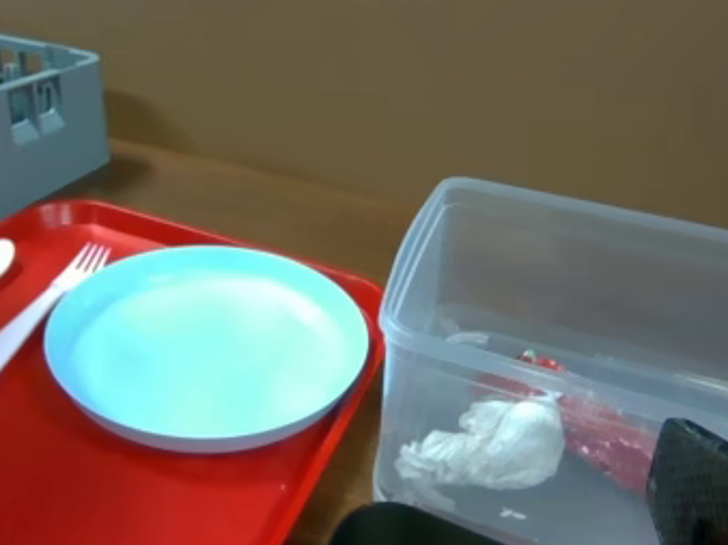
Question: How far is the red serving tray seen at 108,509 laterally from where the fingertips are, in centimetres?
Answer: 9.2 centimetres left

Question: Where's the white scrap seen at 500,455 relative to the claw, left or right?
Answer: right

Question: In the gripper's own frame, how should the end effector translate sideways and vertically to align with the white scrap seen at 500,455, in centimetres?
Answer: 7.4 centimetres right / 14.1 centimetres down

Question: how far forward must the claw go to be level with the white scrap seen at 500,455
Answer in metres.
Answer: 0.140 metres

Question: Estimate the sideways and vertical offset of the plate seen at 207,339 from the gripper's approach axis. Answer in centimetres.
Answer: 6.6 centimetres left / 18.4 centimetres down

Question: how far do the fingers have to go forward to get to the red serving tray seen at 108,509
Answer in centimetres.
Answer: 15.0 centimetres

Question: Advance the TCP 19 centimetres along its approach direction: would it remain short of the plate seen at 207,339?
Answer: yes

